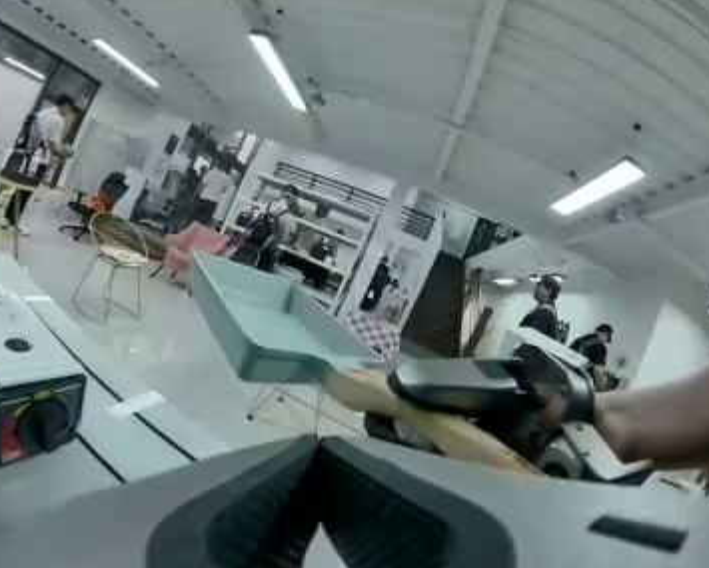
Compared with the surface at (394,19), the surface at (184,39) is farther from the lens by 84 cm.
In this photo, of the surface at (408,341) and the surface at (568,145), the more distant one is the surface at (408,341).
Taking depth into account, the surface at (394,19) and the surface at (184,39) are 261 cm apart.
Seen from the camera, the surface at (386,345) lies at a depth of 326 cm.
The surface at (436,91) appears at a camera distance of 253 cm.
